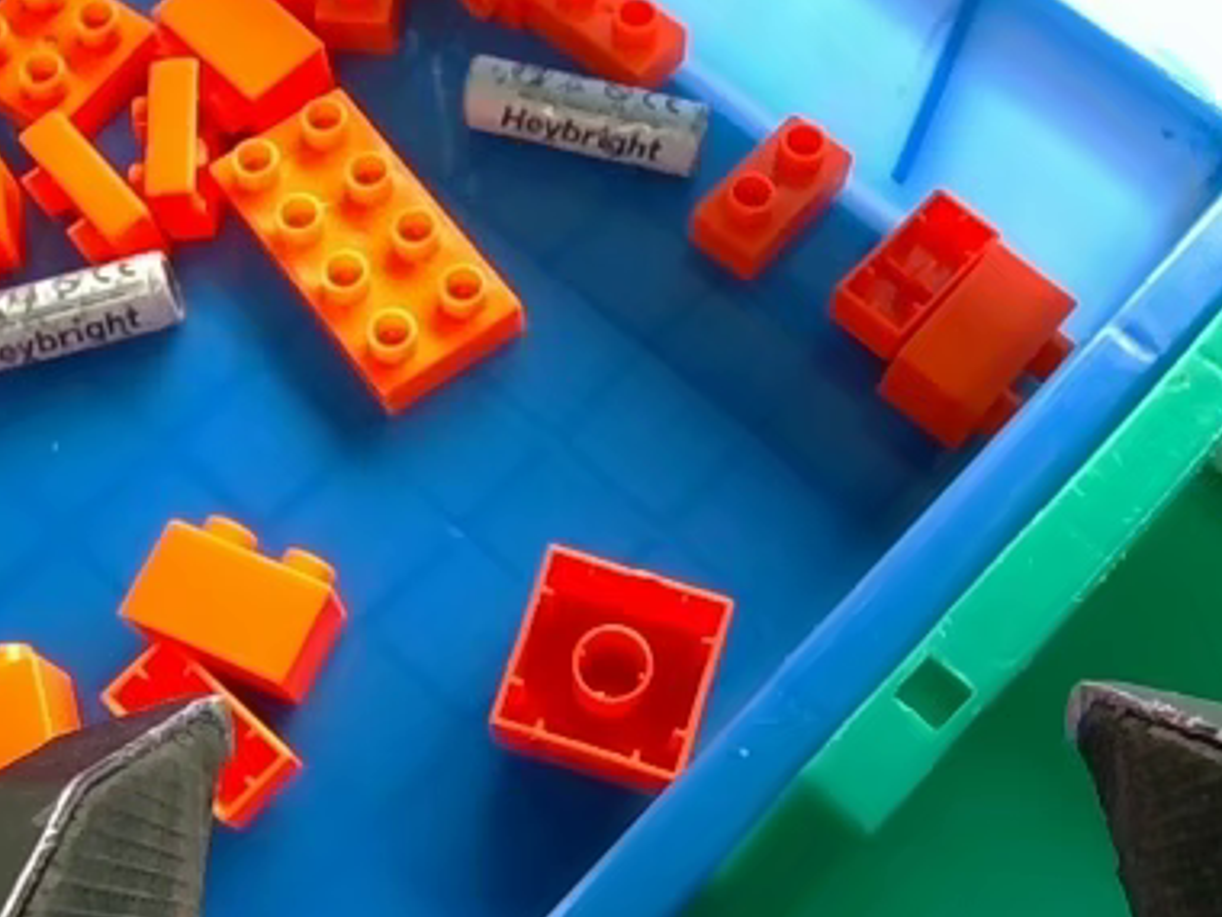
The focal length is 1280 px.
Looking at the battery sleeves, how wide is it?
1.4 centimetres
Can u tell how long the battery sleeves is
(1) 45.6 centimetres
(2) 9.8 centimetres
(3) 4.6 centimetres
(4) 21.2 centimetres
(3)
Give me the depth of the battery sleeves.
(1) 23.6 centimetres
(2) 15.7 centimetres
(1)
